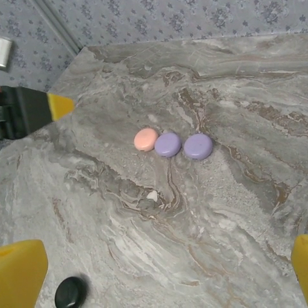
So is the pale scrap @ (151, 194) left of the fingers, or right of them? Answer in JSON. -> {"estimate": "left"}
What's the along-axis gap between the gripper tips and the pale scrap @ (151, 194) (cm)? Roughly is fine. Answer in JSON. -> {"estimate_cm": 29}
